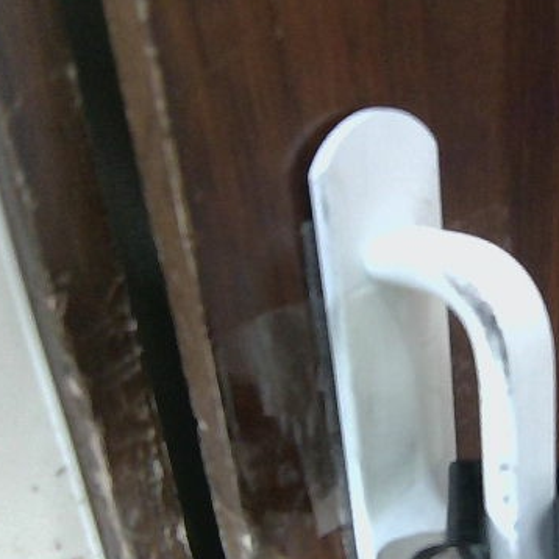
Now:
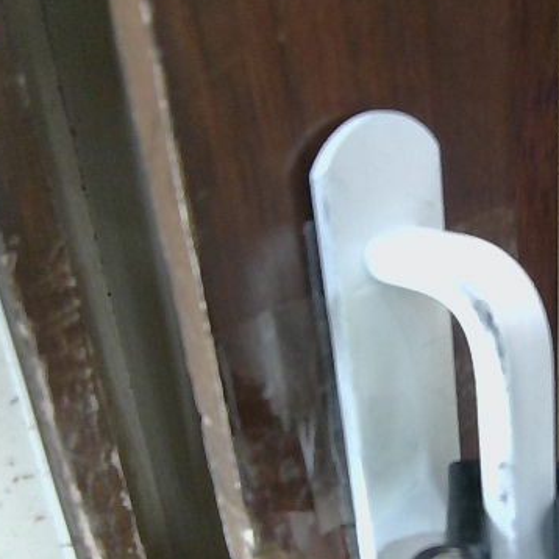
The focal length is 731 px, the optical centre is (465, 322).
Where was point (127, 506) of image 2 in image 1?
out of view
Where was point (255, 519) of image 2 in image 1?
moved
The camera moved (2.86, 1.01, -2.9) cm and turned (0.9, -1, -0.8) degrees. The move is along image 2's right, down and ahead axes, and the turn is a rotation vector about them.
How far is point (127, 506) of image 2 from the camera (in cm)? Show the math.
Match in image 1: out of view, so can't triangulate
Depth by eye ≈ 17.2 cm
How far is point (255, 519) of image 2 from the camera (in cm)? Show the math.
Match in image 1: it moved, so can't triangulate
Depth by eye ≈ 13.9 cm
